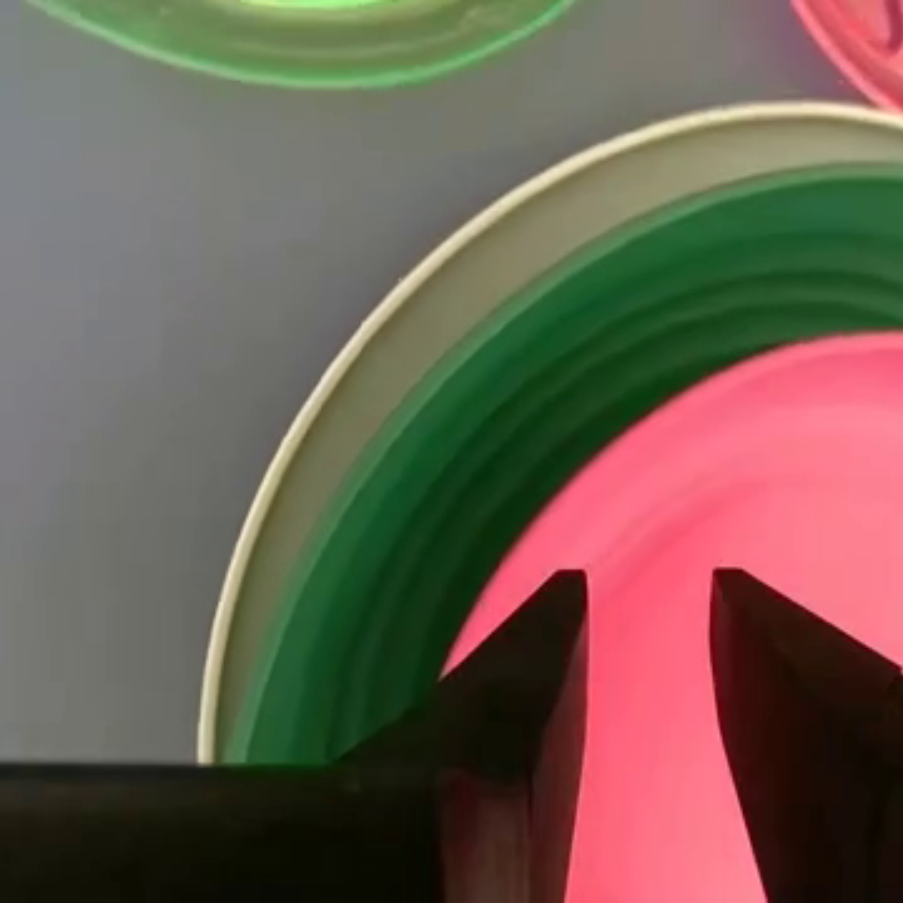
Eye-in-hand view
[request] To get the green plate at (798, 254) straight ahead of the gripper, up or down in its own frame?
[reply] up
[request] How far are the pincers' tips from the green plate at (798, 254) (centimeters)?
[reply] 8.4 cm
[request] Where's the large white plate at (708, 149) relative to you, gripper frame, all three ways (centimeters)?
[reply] right by 1.7 cm; up by 5.8 cm; forward by 7.3 cm
